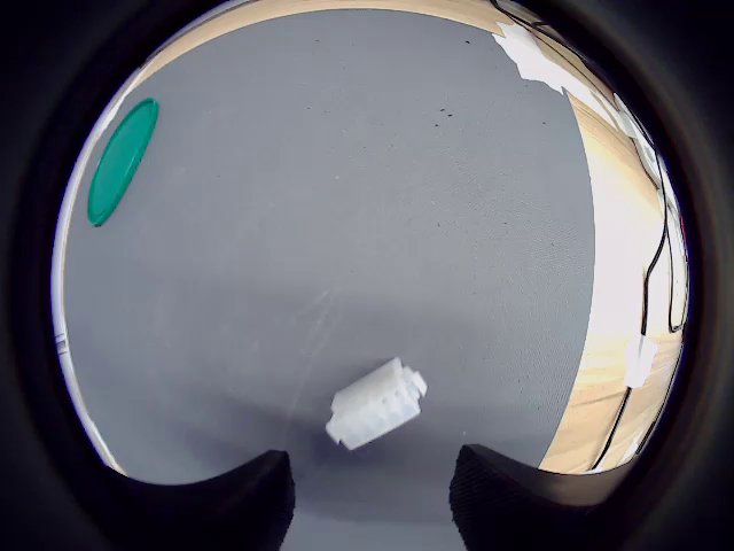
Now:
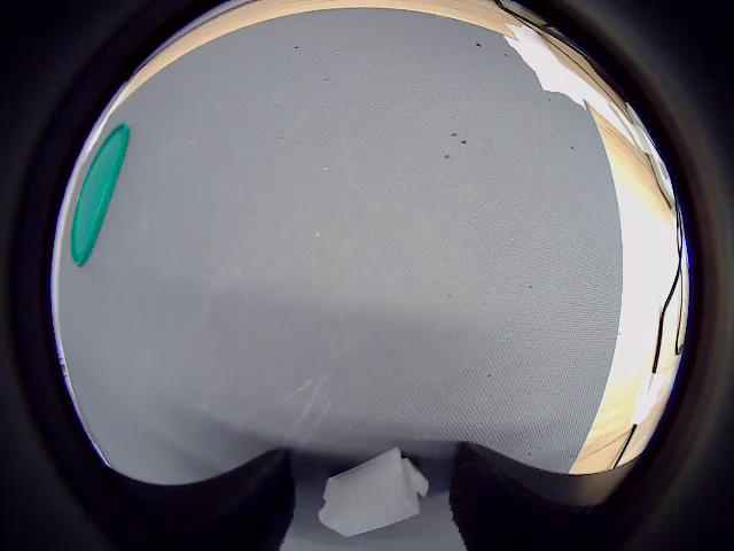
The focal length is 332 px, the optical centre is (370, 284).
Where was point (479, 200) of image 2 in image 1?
[464, 162]
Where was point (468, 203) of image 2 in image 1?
[455, 164]
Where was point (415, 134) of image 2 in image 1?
[413, 113]
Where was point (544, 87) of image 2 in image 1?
[522, 76]
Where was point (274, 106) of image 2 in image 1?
[298, 88]
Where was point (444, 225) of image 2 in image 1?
[436, 180]
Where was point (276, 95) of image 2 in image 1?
[300, 80]
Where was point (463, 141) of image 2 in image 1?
[451, 115]
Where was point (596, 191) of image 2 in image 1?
[569, 161]
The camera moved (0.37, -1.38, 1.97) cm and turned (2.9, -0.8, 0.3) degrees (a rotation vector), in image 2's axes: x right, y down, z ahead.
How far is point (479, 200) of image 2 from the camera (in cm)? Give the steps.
Match in image 1: (464, 162)
Lens distortion: too large to triangulate
Estimated depth ≈ 7.9 cm
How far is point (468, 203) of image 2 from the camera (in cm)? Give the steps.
Match in image 1: (455, 164)
Lens distortion: too large to triangulate
Estimated depth ≈ 7.9 cm
